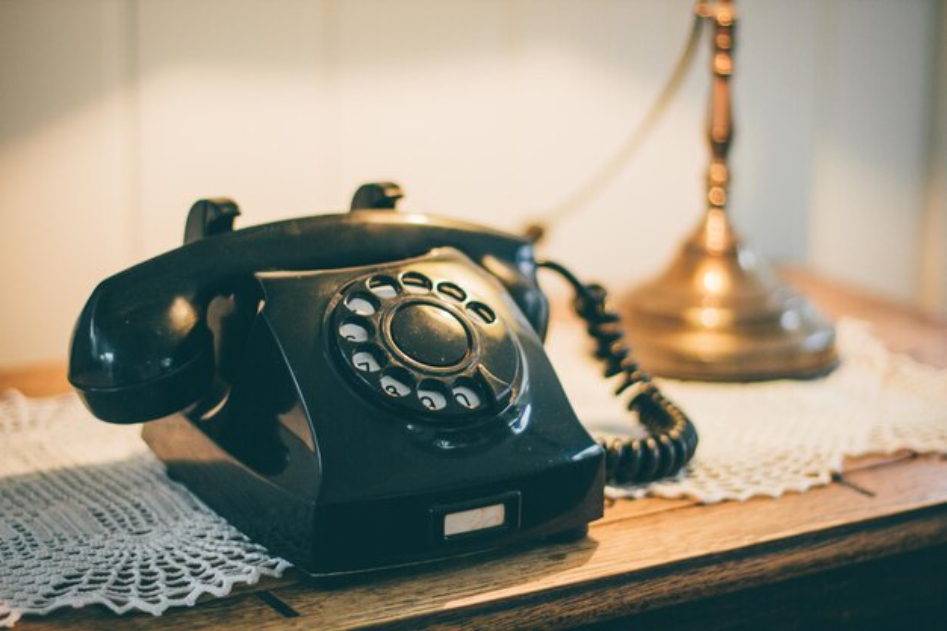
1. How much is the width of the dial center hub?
3.6 cm.
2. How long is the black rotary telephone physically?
27.5 cm.
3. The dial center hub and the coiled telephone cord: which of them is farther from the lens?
The coiled telephone cord.
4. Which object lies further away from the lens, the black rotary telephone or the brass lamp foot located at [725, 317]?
The brass lamp foot.
